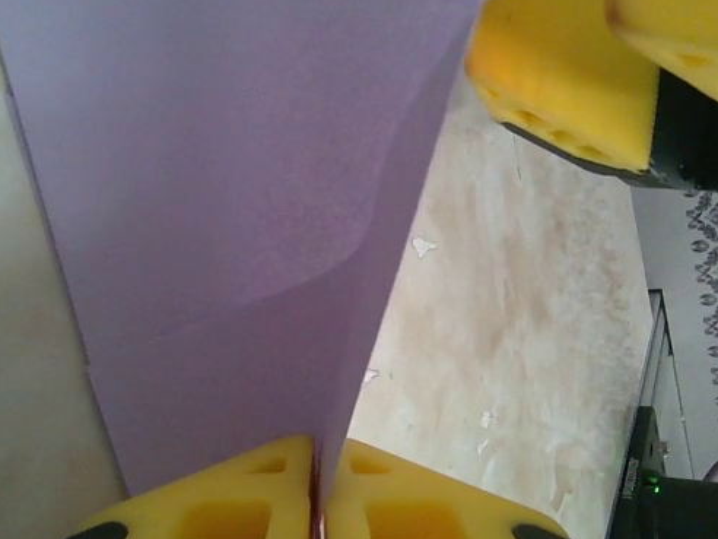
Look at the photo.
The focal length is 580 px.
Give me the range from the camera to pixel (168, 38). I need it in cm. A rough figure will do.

Approximately 9 centimeters.

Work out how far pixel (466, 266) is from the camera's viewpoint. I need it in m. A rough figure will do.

0.21 meters, roughly.

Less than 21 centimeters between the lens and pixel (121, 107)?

yep

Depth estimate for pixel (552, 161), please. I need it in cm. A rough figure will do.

I'd estimate 33 centimeters.

